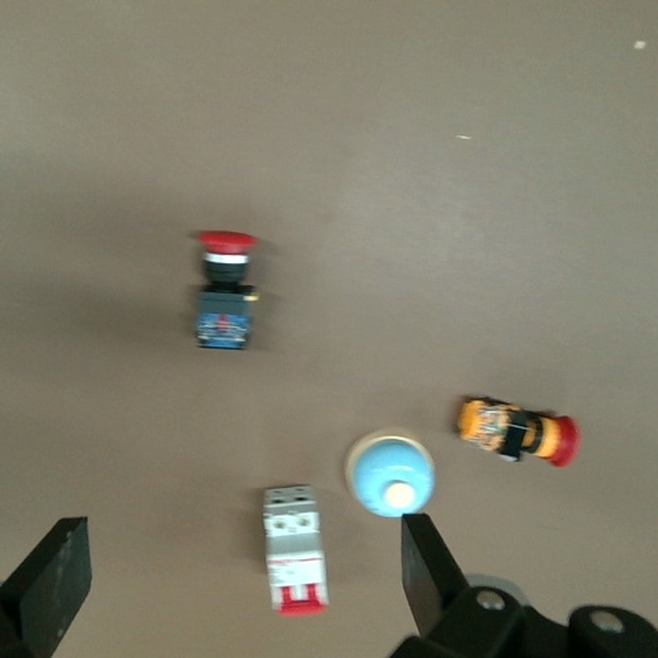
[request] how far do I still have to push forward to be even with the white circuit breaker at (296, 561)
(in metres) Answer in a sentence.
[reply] Moving straight along its axis, the tool tip reaches the level of the white circuit breaker at (296, 561) after 0.185 m.
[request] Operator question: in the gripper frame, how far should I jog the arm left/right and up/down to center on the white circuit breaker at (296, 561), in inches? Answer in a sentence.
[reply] The in-plane displacement from the gripper axis to the white circuit breaker at (296, 561) amounts to 1.0 in to the right and 4.7 in down.
